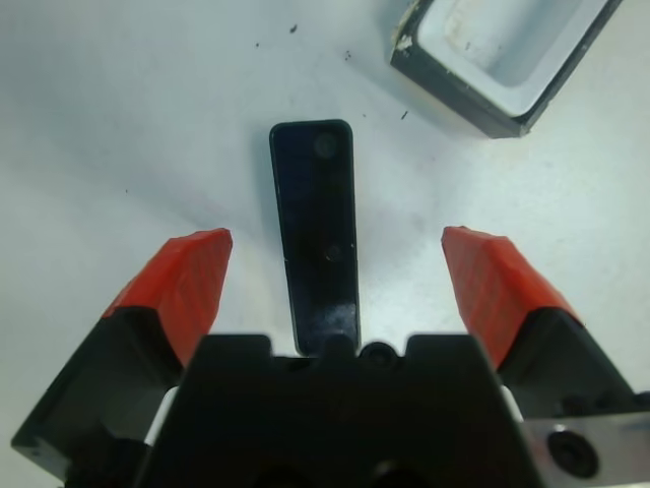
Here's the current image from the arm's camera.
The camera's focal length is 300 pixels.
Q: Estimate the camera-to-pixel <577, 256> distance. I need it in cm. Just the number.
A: 13.1
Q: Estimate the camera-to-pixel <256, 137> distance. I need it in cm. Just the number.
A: 11.4
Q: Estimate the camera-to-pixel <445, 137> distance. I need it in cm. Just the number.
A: 11.5
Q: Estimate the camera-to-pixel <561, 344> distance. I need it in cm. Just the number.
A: 6.8
